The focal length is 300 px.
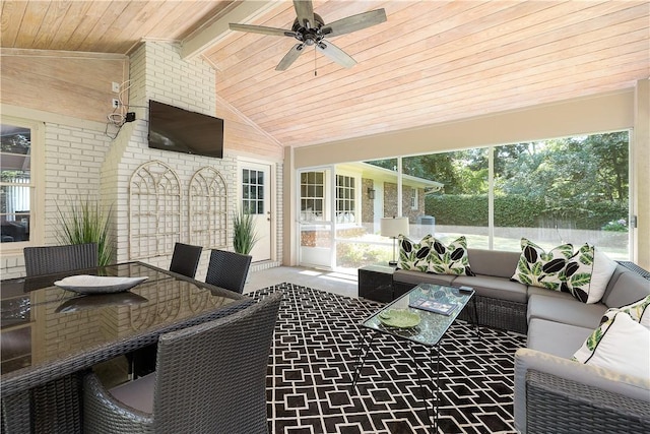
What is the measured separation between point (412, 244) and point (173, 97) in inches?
146

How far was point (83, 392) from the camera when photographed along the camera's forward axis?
3.70 feet

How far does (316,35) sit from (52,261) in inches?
105

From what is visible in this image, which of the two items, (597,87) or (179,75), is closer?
(597,87)

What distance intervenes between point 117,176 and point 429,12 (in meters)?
3.76

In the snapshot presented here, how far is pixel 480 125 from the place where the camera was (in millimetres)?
4105

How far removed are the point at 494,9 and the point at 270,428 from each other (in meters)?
3.65

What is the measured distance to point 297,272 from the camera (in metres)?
5.52

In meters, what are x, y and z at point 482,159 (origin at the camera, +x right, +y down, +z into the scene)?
(2.23, -0.82, 4.18)

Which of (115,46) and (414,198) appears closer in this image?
(115,46)

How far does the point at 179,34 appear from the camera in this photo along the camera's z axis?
3678mm

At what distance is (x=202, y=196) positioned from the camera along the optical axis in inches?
169

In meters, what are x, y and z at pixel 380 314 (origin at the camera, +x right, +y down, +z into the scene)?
(0.43, 0.76, 2.29)

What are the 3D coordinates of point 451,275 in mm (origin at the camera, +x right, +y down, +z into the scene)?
(1503, 700, 3512)

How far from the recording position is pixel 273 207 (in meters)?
6.16

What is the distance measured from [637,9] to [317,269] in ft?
16.9

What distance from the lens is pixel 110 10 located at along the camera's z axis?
2820 millimetres

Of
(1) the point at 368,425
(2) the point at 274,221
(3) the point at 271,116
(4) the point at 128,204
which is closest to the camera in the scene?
(1) the point at 368,425

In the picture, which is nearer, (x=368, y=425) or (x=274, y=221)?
(x=368, y=425)

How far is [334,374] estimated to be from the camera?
221cm

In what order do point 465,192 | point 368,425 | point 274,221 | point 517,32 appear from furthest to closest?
1. point 274,221
2. point 465,192
3. point 517,32
4. point 368,425

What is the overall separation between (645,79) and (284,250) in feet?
18.5

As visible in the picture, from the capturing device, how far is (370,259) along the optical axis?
5.32 metres
